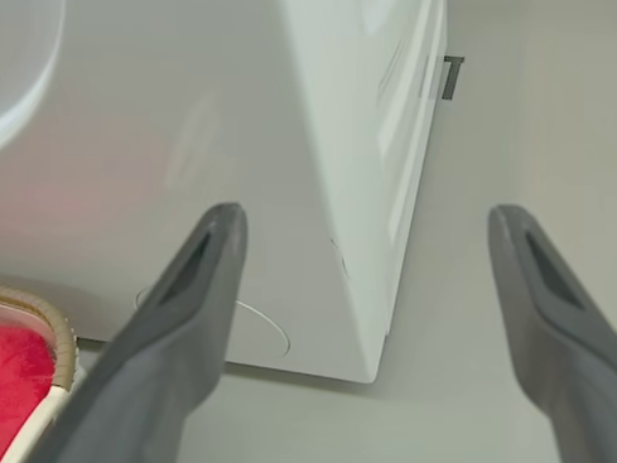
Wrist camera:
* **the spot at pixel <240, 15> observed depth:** 23.7 centimetres.
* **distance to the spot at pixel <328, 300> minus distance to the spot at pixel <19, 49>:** 9.2 centimetres.
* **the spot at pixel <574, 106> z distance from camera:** 69.9 centimetres.
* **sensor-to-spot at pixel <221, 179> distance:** 31.8 centimetres.
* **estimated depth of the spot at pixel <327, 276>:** 37.0 centimetres.
